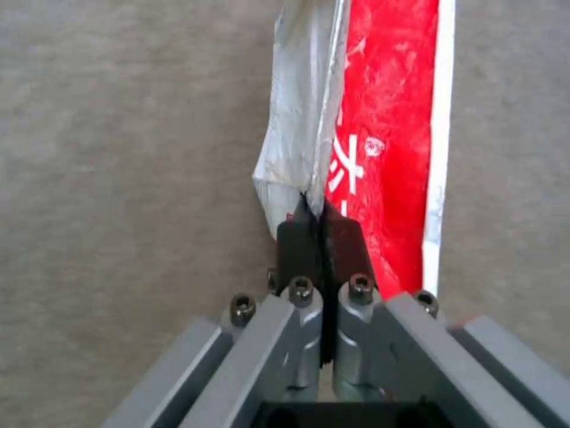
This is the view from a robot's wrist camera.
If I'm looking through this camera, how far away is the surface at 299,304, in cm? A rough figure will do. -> approx. 9 cm
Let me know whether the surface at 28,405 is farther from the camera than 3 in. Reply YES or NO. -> YES
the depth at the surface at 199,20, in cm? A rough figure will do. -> approx. 19 cm
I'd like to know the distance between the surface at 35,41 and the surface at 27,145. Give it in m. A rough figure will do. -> approx. 0.05 m
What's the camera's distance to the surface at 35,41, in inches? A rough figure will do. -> approx. 6 in
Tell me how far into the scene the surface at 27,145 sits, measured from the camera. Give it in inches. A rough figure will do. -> approx. 6 in
